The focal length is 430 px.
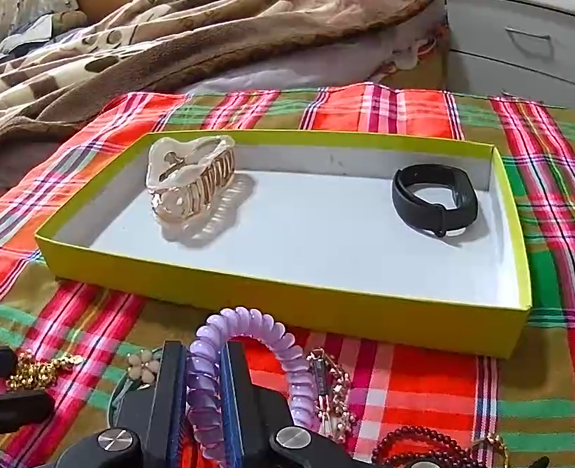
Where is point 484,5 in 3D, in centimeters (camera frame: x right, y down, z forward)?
(43.8, -46.8, 74.9)

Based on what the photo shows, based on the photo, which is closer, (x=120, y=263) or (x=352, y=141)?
(x=120, y=263)

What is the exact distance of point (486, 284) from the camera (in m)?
0.219

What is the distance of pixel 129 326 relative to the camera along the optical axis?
22.0 cm

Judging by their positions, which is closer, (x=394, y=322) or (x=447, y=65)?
(x=394, y=322)

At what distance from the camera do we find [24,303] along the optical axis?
23.8 centimetres

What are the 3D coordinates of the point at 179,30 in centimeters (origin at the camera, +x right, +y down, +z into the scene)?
(-26.6, -54.6, 103.4)

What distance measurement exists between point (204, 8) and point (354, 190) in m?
1.044

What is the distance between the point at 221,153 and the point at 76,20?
2433 mm

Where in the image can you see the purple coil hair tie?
(251, 352)

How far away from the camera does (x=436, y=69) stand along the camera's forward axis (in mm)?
912

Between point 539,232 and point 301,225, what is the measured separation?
15.9 cm

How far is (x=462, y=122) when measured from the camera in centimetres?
36.1

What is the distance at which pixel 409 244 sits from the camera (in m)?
0.249

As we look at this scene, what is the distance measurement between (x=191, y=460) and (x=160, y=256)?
13.8 cm

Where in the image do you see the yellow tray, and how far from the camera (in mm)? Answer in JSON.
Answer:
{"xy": [342, 292], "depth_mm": 181}

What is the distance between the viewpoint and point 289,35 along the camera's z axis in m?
0.690

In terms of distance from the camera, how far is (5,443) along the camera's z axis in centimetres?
15.9

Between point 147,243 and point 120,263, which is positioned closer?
point 120,263
